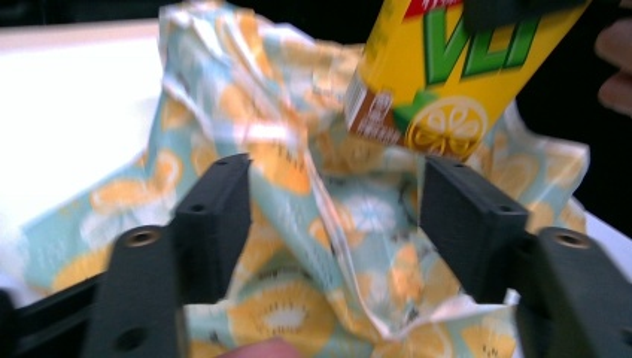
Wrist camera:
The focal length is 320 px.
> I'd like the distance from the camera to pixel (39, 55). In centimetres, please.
30.9
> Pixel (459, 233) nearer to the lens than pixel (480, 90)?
Yes.
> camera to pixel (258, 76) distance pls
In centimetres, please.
18.5
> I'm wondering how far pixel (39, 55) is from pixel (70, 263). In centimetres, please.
25.8
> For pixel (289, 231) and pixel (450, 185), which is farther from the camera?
pixel (289, 231)
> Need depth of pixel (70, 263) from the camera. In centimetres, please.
16.5
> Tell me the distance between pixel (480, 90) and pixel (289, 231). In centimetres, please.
10.7
